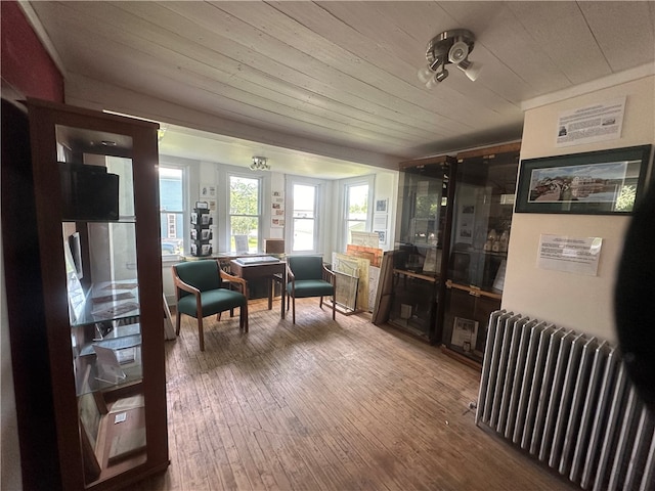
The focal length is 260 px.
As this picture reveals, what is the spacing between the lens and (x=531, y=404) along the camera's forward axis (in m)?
1.46

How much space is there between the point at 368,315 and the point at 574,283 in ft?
8.03

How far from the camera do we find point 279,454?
4.75 feet

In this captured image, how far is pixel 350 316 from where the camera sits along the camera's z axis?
141 inches

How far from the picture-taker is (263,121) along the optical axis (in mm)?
2113

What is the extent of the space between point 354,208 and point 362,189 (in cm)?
37

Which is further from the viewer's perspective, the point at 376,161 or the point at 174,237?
the point at 174,237

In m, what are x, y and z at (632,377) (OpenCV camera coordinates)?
(1.28, 0.56, 1.07)

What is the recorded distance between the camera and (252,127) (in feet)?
7.30

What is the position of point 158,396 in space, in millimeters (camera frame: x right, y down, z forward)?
(-855, 762, 1292)

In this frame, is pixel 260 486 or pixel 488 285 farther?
pixel 488 285

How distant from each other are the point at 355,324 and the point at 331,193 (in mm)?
2802

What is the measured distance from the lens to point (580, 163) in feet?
4.68

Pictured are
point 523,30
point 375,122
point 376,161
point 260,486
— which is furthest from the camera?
point 376,161

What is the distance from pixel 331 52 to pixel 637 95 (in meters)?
1.52

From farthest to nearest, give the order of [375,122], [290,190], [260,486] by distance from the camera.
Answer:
[290,190] > [375,122] > [260,486]

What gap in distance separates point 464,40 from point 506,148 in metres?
1.47

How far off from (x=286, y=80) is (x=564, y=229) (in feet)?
6.05

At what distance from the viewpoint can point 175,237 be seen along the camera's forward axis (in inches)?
153

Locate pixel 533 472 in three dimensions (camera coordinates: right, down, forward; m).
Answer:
(1.14, 1.25, 1.41)

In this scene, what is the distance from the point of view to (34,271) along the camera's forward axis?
102cm

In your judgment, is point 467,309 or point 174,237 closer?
point 467,309

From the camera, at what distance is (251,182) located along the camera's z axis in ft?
14.6
